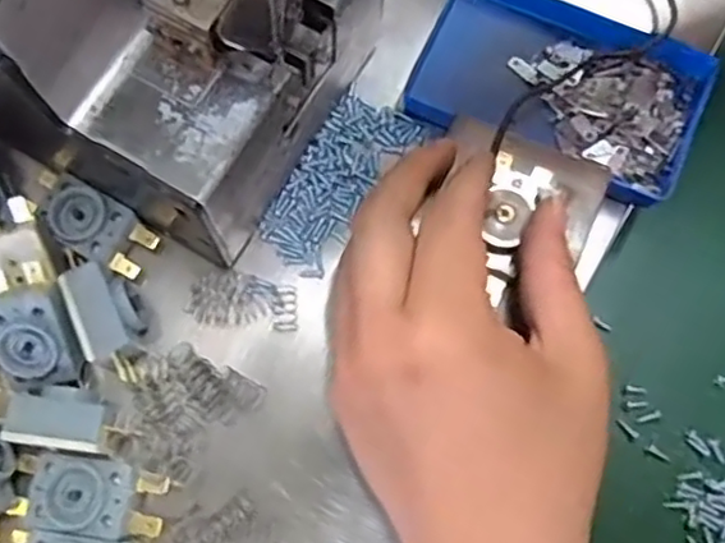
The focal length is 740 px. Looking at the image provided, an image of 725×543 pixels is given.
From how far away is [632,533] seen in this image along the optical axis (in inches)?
12.02

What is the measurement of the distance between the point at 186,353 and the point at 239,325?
2.4 centimetres

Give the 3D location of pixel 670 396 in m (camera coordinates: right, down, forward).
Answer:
(0.126, 0.051, 0.318)

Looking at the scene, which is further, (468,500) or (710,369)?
(710,369)

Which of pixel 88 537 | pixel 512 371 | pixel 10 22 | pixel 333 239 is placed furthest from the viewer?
pixel 333 239

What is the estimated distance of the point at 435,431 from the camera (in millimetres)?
228

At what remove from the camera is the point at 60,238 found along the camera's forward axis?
0.284 m

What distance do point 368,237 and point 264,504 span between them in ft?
0.361

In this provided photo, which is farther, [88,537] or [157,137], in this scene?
[88,537]

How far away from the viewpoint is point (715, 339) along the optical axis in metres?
0.326

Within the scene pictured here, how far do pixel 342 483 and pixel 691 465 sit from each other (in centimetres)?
14.2

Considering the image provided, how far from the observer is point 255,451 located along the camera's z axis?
28.3 cm

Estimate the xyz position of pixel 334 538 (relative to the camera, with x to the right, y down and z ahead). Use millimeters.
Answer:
(-11, 98, 275)

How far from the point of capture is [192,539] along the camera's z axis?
27.1 cm

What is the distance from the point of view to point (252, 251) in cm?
30.2

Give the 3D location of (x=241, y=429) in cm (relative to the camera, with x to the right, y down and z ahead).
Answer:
(-4.7, 6.1, 28.4)

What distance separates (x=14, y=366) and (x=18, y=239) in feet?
0.155

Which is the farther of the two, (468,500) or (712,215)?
(712,215)

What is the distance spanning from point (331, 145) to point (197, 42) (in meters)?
0.100

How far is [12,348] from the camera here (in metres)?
0.265

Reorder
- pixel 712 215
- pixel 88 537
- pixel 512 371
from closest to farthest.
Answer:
1. pixel 512 371
2. pixel 88 537
3. pixel 712 215

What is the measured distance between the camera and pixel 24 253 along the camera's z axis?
269mm
